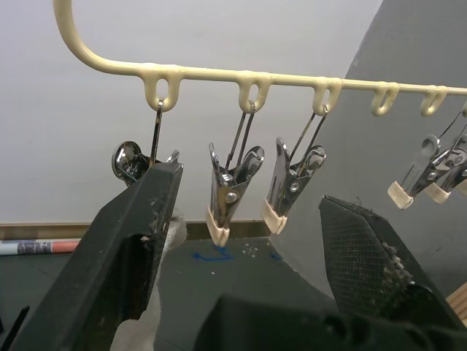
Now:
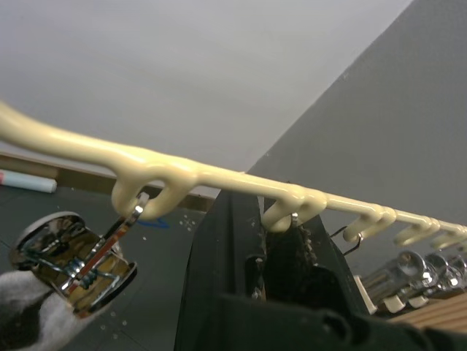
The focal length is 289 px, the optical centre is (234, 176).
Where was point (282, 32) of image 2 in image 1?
[286, 41]
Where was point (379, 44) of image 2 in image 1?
[385, 18]
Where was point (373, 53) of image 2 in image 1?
[382, 28]
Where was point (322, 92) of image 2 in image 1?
hidden
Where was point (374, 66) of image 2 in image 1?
[387, 40]
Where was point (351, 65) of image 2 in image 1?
[364, 48]
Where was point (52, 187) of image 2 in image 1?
hidden
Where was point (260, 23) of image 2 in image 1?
[263, 40]
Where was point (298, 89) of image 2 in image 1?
hidden
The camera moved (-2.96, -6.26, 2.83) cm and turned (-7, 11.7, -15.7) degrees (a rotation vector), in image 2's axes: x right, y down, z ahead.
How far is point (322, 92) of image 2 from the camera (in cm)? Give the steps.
In image 1: hidden, so can't triangulate
Depth by eye ≈ 94.1 cm
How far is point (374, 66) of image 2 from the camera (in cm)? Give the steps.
In image 1: (387, 40)
Lens distortion: small
Corrected for the turn = (387, 40) rotated by (7, -11.7, 15.7) degrees = (358, 48)
Disparity in y = 48 − 66 = -18 px
Pixels from centre = 48 − 176 = -128 px
Depth = (focal length × move down − pixels from centre × move ahead) / disparity = (289 × (-6.26) − (-128) × 2.83) / (-18) = (-1809.14 − (-362.24)) / (-18) = -1446.9 / (-18) = 80.4 cm
